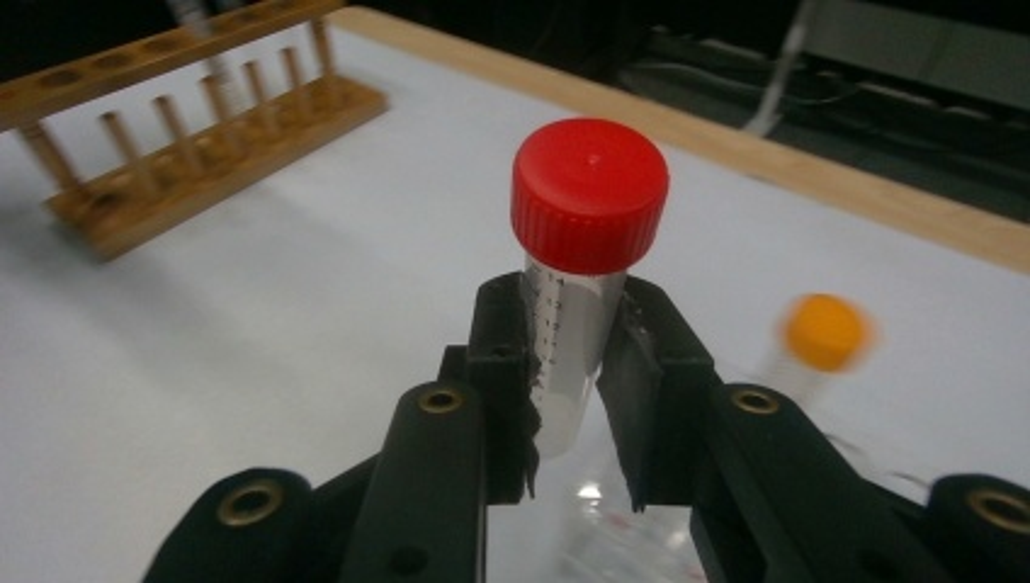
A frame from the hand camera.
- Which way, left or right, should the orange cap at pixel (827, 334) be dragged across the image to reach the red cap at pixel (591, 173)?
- Left
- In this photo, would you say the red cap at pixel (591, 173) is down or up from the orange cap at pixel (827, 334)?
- Up
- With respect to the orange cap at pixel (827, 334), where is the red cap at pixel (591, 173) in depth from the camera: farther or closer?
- Closer
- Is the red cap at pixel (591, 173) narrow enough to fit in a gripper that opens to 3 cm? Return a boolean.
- True
